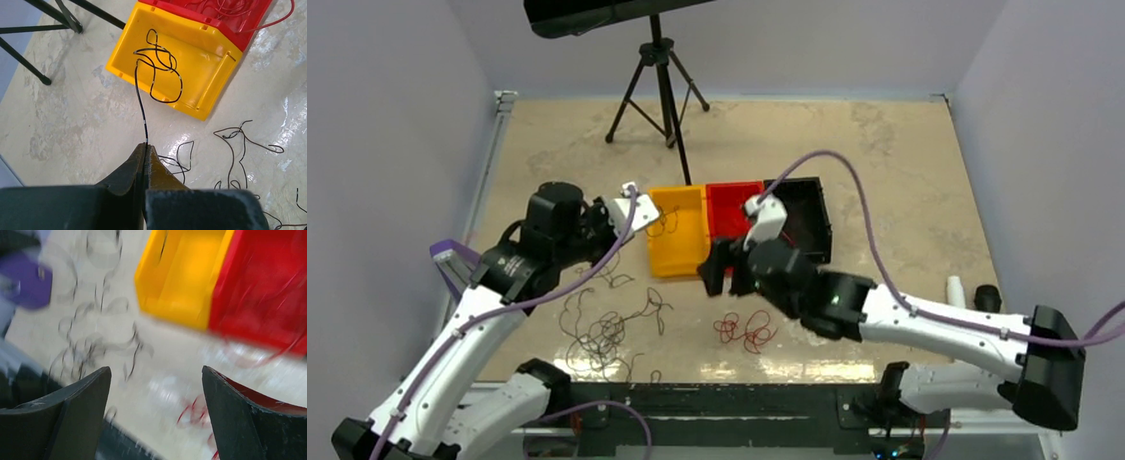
**Question:** Give the depth of the point at (x=122, y=83) relative to the camera. Report lengths in metres.
**Answer:** ~0.386m

**Question:** Is it the case that the yellow bin near (x=206, y=72) lies farther from the camera than the point at (x=9, y=115)? Answer yes or no.
**Answer:** No

**Question:** What's the z-distance of the point at (x=31, y=78) from the camera in metres?
**Answer:** ~0.484m

**Question:** How far apart are the point at (x=185, y=63) and the yellow bin near (x=206, y=72) in real space, point to point in metres?
**Answer:** ~0.042m

**Question:** Depth of the point at (x=282, y=196) from the viewer in metres?
**Answer:** ~0.279m

**Question:** Is the point at (x=240, y=119) less than 0.2m away from where the picture was taken? Answer yes or no.
**Answer:** No

**Question:** What's the z-distance of the point at (x=179, y=154) from the camera in metres?
**Answer:** ~0.339m

**Question:** Work out how far the point at (x=185, y=63) is from the camera's viewpoint. Report lengths in metres.
**Answer:** ~0.338m

